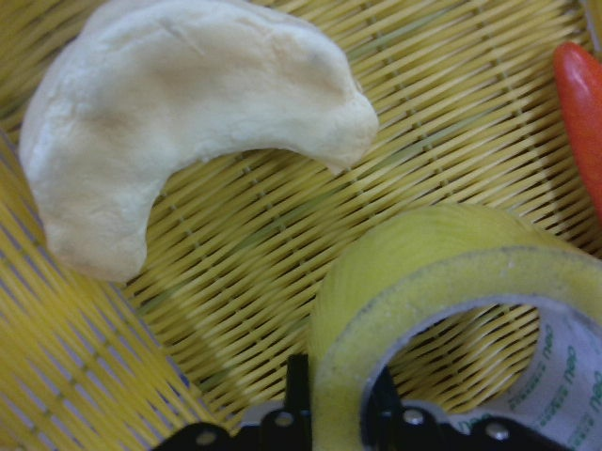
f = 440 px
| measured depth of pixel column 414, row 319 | 0.115 meters |
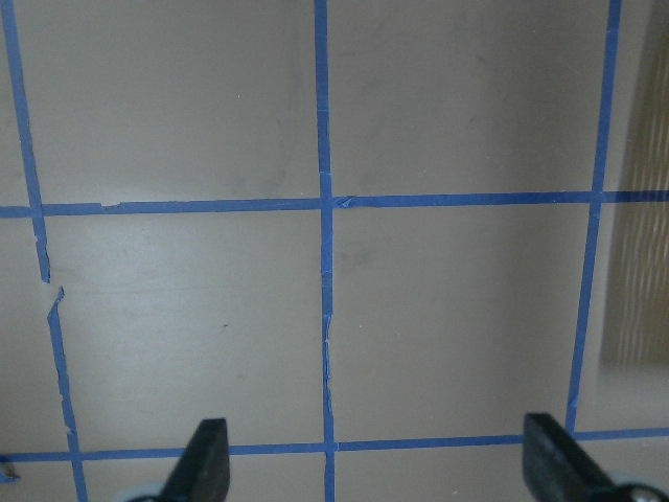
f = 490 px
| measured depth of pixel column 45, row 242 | 0.411 meters |
